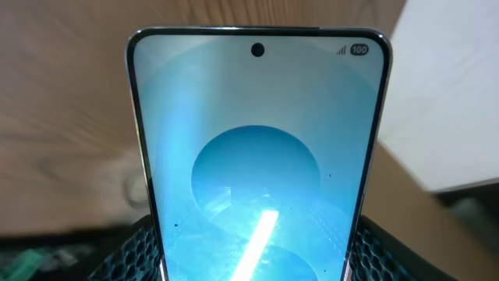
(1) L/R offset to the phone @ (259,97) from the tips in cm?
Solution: 0.3 centimeters to the right to line up with the phone.
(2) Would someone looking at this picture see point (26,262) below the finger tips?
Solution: Yes.
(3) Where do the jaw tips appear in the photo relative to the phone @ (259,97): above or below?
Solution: The jaw tips appear below the phone @ (259,97) in the photo.
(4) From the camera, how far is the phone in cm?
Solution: The phone sits about 6.9 centimeters away.
